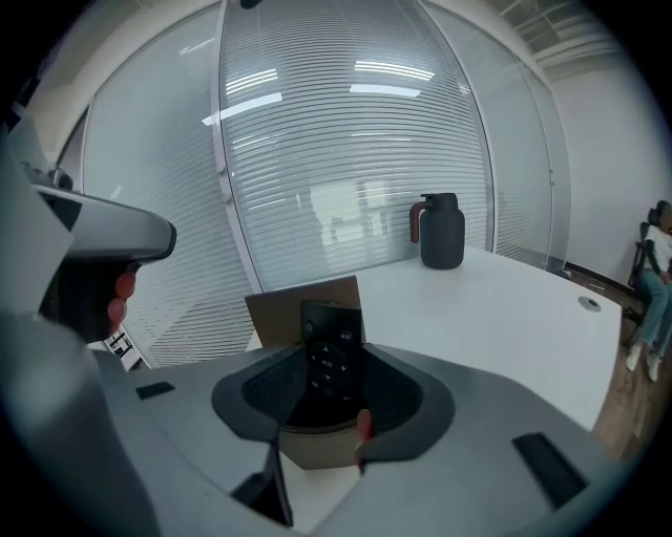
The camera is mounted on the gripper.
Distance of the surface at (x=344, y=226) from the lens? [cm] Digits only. 50.3
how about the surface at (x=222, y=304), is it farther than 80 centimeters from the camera no
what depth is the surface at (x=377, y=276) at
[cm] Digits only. 46.9
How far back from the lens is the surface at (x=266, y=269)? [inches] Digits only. 20.2
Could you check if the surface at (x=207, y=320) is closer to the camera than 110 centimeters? yes
